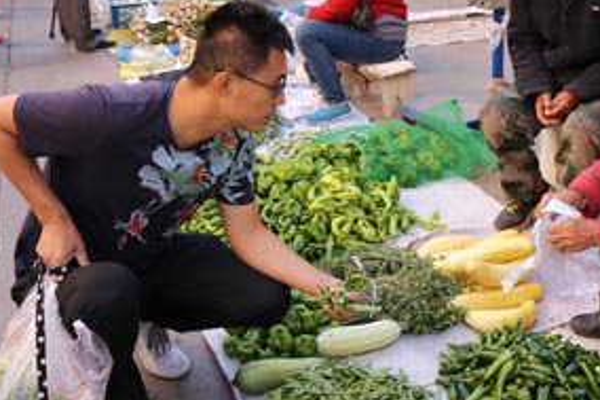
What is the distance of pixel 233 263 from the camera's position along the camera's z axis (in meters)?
3.24

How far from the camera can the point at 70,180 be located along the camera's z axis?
2.90 meters

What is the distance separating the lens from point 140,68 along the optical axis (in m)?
7.76

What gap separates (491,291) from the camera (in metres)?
3.77

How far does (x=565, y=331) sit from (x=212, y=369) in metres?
1.47

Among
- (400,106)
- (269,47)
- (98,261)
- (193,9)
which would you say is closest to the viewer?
(269,47)

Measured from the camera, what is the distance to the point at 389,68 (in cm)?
612

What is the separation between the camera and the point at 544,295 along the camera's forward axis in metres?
3.86

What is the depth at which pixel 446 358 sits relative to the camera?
334 centimetres

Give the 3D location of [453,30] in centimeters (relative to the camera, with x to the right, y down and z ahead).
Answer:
(141, -155, 806)

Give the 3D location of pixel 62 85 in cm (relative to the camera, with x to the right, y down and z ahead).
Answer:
(-194, -94, 751)

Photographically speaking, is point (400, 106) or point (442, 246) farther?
point (400, 106)

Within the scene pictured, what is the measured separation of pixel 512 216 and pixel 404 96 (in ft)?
6.40

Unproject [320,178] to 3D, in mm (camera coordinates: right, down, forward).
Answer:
(112, -113, 4788)

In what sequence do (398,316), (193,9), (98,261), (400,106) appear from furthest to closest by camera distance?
(193,9) > (400,106) > (398,316) > (98,261)

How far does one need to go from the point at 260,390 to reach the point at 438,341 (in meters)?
0.77

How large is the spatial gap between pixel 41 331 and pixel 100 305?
0.18 metres

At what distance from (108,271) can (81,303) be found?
5.2 inches

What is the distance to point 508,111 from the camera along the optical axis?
14.4 ft

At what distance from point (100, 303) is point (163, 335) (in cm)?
81

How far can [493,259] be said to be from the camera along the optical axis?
3852 mm

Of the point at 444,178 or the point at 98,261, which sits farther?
the point at 444,178

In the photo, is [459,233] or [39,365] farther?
[459,233]
